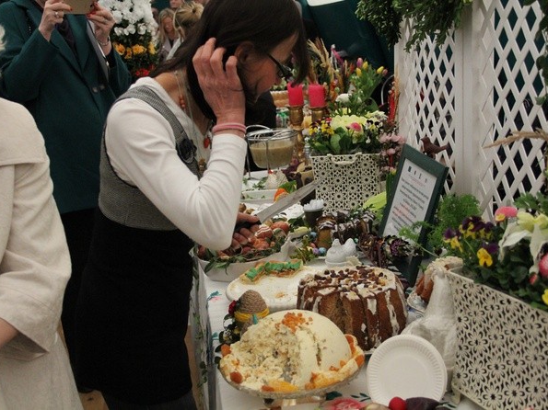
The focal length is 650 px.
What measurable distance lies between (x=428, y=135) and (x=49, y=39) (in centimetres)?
120

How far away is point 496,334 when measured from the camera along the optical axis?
943mm

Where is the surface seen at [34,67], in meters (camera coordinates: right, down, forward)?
(-0.74, -0.43, 1.99)

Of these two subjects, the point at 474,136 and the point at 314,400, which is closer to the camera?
the point at 314,400

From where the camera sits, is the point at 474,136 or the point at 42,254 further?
the point at 474,136

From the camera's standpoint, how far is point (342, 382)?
102 centimetres

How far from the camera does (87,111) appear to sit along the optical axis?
7.13 ft

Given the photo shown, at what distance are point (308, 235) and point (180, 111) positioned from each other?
0.80 meters

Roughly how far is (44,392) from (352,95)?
159cm

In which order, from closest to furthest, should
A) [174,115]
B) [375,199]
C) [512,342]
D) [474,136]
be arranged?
[512,342], [174,115], [474,136], [375,199]

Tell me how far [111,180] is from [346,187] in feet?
3.54

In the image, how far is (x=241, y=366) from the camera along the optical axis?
1098 millimetres

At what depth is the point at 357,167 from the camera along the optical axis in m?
2.05

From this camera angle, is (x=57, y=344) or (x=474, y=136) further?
(x=474, y=136)

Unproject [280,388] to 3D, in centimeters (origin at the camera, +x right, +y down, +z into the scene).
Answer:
(1, 29, 101)

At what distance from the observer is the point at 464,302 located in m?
1.01

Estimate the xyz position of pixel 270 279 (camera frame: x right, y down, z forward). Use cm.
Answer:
(-1, 18, 159)

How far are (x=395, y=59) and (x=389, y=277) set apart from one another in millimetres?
1044

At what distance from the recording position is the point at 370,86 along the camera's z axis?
2.37 meters

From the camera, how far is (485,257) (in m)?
0.91

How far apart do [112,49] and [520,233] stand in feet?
6.00

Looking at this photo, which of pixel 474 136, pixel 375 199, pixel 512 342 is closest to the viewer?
pixel 512 342

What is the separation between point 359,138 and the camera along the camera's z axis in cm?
204
